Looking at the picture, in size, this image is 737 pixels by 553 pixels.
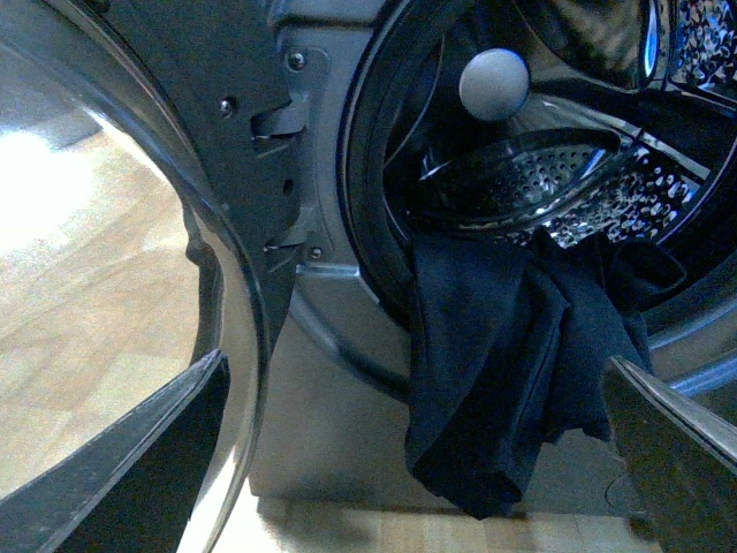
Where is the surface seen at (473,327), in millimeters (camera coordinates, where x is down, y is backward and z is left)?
(37, -385, -89)

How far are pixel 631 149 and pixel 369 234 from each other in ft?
1.877

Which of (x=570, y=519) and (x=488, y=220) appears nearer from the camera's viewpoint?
(x=570, y=519)

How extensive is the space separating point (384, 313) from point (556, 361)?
14.9 centimetres

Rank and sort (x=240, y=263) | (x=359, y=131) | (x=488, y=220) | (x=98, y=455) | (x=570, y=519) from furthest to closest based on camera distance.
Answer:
(x=488, y=220)
(x=570, y=519)
(x=359, y=131)
(x=240, y=263)
(x=98, y=455)

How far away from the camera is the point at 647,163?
690 mm

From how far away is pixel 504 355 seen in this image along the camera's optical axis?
15.20 inches

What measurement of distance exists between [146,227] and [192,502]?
0.128m

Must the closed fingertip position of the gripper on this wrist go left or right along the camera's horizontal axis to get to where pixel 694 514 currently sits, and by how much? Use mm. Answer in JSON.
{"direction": "right", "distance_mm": 43}

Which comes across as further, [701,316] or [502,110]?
[502,110]

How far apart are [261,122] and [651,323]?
0.382 m

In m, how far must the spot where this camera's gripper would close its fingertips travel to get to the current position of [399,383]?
0.355

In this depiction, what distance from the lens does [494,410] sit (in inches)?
14.95

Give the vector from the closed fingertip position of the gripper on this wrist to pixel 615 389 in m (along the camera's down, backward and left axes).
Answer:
(0.004, 0.007, -0.041)

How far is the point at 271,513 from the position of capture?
0.574 m

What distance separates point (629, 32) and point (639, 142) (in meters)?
0.159

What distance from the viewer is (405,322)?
420mm

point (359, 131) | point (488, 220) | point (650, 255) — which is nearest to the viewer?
point (359, 131)

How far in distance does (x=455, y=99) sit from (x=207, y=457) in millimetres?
743

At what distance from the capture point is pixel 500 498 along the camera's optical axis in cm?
40.7

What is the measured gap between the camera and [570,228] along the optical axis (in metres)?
0.768

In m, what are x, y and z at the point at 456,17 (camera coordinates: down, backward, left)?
(-0.169, -0.291, -0.057)

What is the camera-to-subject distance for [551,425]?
1.221 ft

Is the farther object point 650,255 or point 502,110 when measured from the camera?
point 502,110

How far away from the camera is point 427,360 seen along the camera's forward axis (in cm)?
37.4

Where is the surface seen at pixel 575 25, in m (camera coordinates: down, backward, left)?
(-0.367, -0.648, -0.295)

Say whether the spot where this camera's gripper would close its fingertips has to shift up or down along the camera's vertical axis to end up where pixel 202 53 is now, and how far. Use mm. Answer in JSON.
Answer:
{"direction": "up", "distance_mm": 124}
